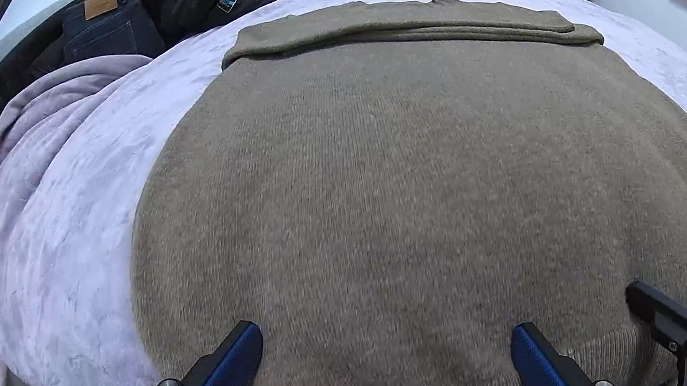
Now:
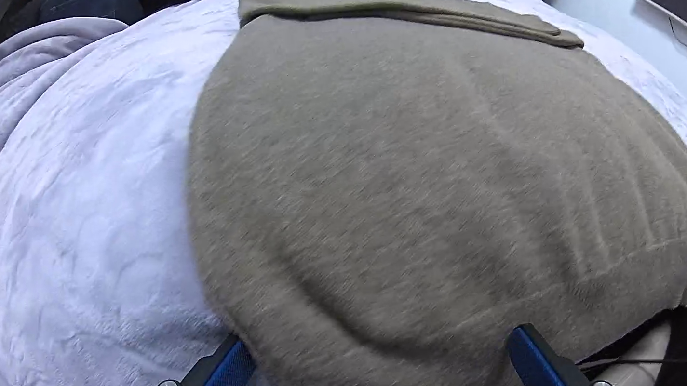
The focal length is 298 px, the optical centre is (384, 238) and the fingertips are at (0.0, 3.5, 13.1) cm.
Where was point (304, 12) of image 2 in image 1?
[279, 49]
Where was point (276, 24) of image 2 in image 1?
[250, 67]
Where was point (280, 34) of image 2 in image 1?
[253, 78]
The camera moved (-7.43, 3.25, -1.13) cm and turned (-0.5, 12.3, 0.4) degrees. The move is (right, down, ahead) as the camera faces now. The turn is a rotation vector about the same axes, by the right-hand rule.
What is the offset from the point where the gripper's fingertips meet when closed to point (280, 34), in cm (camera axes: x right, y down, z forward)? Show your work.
Match in image 1: (253, 78)
Lens distortion: too large to triangulate
Estimated depth ≈ 16.5 cm
Right of the camera ≈ -7.3 cm
Down from the camera ≈ -14.5 cm
Offset = (right, down, depth) − fingertips = (-7.3, -14.5, 16.5) − (0.0, 3.5, 13.1) = (-7.3, -18.0, 3.4) cm
Is that point where the fingertips would close? no
